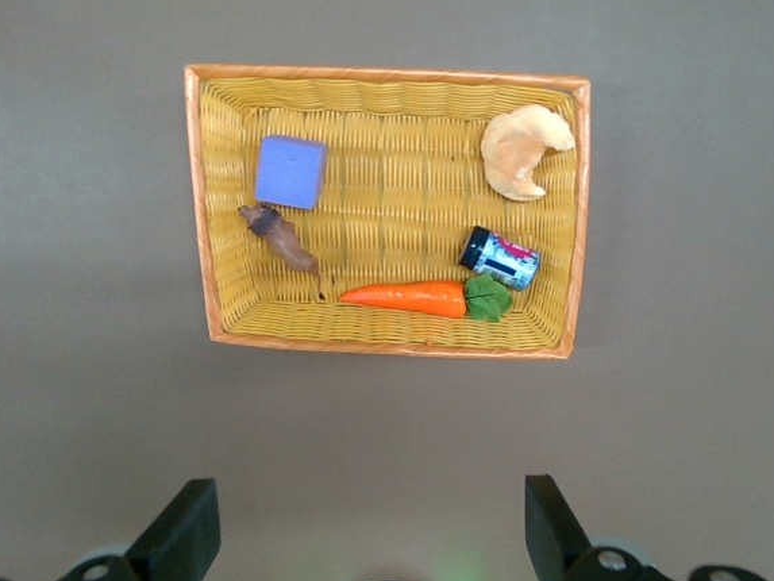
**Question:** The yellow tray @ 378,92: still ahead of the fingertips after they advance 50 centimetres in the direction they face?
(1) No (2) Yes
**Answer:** 1

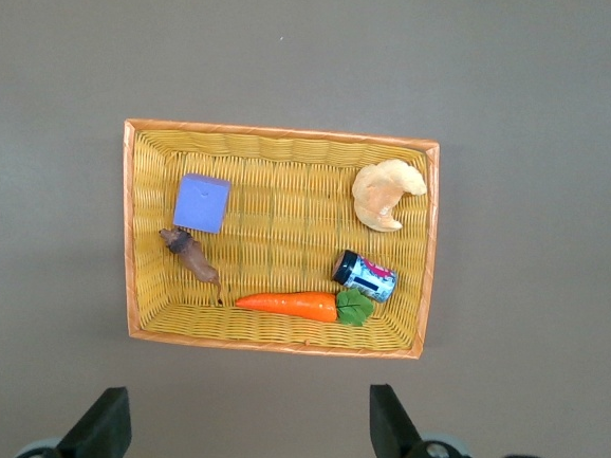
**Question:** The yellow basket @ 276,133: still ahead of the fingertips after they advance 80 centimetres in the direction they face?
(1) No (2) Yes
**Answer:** 1

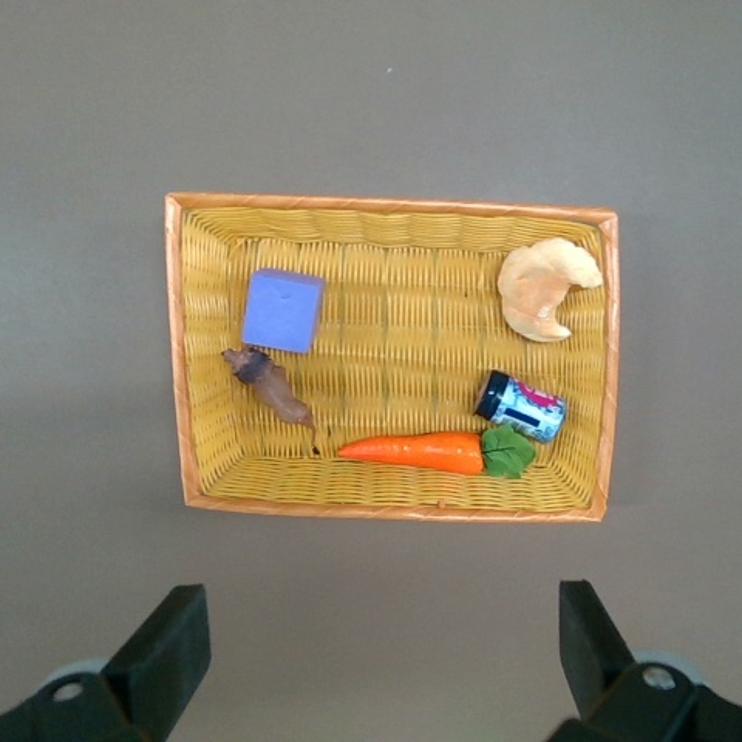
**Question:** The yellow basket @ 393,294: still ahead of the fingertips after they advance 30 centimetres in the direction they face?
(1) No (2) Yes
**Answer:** 2

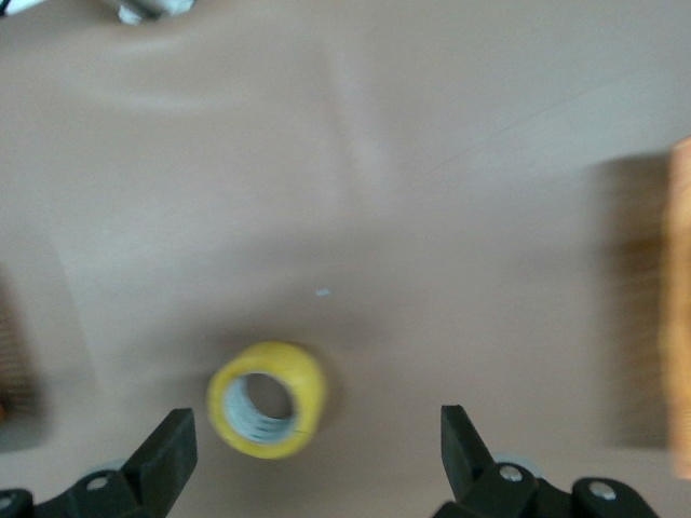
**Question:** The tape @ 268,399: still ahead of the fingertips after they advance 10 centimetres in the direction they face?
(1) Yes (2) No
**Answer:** 1

